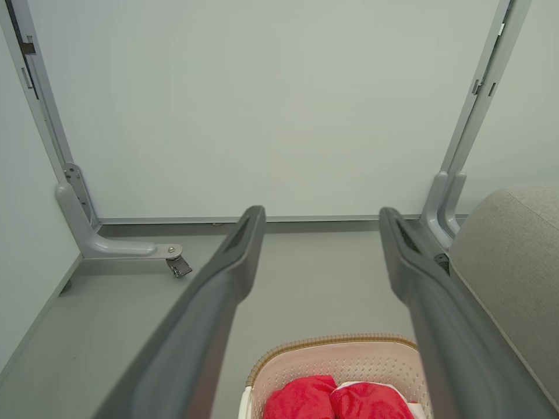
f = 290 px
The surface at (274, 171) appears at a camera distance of 29.7 inches.
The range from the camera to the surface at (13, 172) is 19.1 inches.
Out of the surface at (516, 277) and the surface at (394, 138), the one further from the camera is the surface at (394, 138).
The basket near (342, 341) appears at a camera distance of 18.1 inches.
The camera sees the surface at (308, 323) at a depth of 25.3 inches.
